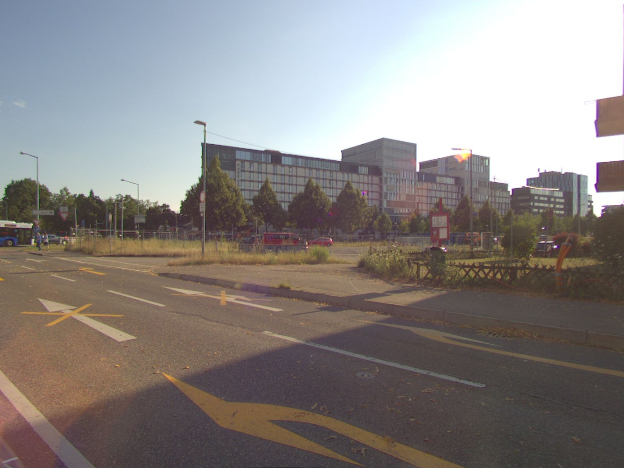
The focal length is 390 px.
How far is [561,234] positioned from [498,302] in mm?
30020

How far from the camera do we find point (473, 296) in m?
9.08

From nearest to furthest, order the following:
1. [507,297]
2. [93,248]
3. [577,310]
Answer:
[577,310] < [507,297] < [93,248]

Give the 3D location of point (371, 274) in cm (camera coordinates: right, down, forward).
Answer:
(224, 150, 1505)

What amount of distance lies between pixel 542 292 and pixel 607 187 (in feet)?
41.8

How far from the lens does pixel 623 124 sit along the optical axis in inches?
737

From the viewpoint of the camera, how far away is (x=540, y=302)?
8413 millimetres

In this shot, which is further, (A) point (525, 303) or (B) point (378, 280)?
(B) point (378, 280)

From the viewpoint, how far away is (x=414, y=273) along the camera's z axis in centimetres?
1133

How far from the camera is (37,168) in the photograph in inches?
1569

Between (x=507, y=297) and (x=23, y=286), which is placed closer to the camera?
(x=507, y=297)

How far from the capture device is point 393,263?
526 inches

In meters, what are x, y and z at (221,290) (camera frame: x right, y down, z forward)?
(-2.42, 1.46, 10.30)

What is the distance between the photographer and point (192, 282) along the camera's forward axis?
12.2 meters

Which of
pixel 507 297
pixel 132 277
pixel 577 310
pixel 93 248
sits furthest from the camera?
pixel 93 248

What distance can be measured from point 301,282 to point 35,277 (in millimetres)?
9813

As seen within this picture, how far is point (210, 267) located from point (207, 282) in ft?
18.2

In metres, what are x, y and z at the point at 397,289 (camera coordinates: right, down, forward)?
(2.20, 1.38, 10.23)

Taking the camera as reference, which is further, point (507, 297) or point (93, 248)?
point (93, 248)

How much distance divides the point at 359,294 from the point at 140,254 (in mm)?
24672

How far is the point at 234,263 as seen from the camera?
1923cm

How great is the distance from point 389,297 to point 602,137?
18.8 metres

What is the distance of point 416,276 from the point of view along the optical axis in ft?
38.9
